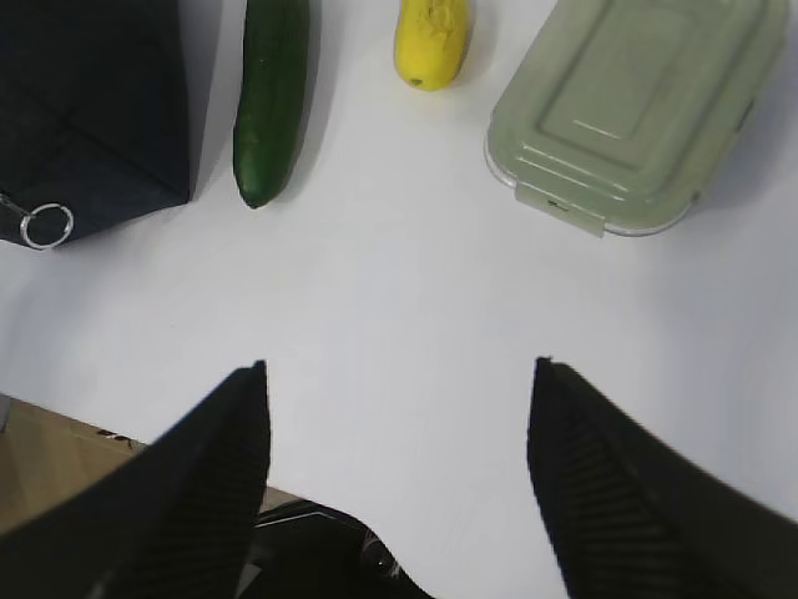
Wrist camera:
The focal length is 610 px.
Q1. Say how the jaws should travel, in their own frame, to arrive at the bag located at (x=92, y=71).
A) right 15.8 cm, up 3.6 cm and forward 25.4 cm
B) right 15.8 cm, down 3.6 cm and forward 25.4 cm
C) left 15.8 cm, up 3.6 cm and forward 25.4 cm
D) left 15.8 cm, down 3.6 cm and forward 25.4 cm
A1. C)

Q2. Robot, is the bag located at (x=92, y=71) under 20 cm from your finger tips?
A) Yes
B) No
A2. B)

